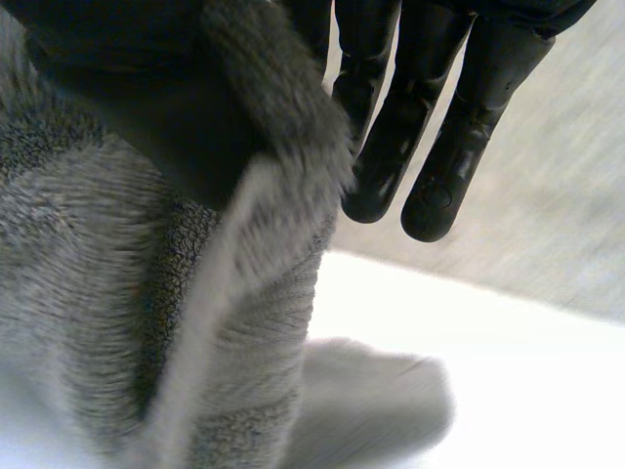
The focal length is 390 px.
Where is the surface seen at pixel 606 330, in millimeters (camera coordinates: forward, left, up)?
(511, -400, -133)

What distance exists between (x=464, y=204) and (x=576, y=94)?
0.205 meters

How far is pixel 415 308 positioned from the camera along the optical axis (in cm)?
44.7

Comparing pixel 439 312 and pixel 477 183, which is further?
pixel 477 183

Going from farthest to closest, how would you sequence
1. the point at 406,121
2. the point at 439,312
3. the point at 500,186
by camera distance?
the point at 500,186 → the point at 439,312 → the point at 406,121

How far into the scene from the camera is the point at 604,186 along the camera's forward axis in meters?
0.520

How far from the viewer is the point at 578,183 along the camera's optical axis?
0.530 m

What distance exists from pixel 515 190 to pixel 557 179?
0.180ft

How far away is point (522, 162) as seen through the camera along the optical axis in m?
0.551

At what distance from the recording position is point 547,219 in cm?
54.9

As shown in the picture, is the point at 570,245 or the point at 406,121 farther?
the point at 570,245

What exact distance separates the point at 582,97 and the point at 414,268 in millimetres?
331

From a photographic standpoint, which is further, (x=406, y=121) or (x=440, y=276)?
(x=440, y=276)

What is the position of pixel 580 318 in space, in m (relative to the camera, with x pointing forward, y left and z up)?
(0.542, -0.387, -0.123)

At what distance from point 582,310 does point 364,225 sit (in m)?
0.339

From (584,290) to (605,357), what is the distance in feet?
0.443

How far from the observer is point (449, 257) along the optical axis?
603 millimetres

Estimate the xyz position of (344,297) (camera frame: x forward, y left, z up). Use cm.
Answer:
(43.6, -4.0, -7.5)

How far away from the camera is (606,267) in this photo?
53.1cm

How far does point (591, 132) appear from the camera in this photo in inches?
20.39

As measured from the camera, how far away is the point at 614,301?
0.533m

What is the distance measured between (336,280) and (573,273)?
350 millimetres

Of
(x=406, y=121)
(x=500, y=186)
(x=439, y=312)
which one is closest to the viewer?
(x=406, y=121)
